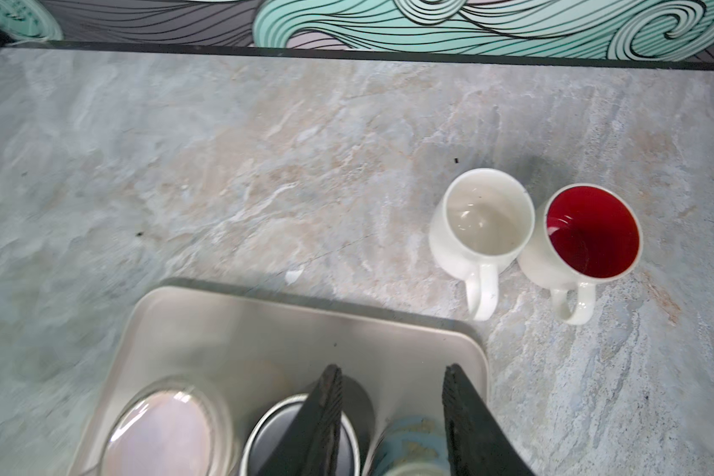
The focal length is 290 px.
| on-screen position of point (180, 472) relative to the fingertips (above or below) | below |
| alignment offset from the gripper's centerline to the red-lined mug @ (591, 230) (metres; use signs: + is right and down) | (0.21, 0.06) |
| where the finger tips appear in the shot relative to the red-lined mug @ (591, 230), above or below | below |
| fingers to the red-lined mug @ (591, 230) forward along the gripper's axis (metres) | 0.20 |
